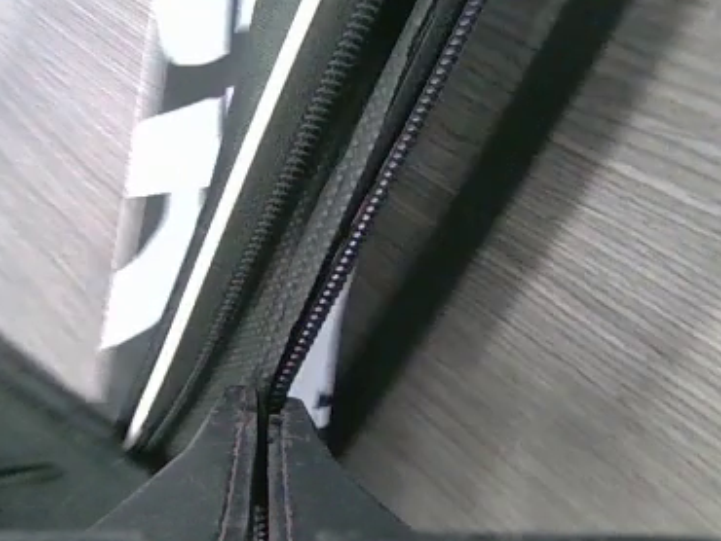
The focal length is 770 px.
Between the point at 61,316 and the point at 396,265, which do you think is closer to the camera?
the point at 396,265

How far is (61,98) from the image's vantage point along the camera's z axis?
34.0cm

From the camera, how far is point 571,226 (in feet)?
0.67

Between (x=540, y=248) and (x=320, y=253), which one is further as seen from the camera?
(x=540, y=248)

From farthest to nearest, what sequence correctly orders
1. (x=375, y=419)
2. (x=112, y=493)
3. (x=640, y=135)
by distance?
1. (x=375, y=419)
2. (x=640, y=135)
3. (x=112, y=493)

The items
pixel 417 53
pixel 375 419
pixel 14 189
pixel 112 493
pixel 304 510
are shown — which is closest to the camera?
pixel 304 510

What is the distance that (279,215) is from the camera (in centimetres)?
14.4

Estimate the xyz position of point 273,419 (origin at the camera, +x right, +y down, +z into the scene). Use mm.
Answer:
(-15, 25, 126)

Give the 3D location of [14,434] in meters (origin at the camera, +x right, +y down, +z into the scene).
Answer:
(-0.074, 0.035, 0.155)

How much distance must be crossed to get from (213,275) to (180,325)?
0.045ft

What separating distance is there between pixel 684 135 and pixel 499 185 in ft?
0.15

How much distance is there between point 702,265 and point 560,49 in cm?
6.9

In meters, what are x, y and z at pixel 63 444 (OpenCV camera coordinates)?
(-0.064, 0.038, 0.158)

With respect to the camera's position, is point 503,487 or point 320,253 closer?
point 320,253

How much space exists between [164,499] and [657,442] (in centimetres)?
13.6

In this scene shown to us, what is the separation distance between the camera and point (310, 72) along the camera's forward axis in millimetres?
136

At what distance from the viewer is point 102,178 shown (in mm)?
315

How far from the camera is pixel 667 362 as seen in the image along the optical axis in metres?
0.19

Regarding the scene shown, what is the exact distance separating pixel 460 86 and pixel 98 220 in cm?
16.6

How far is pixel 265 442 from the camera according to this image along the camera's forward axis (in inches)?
5.04

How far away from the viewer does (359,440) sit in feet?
0.75

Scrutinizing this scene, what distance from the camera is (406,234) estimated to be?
0.758 ft

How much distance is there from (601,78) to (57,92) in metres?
0.24
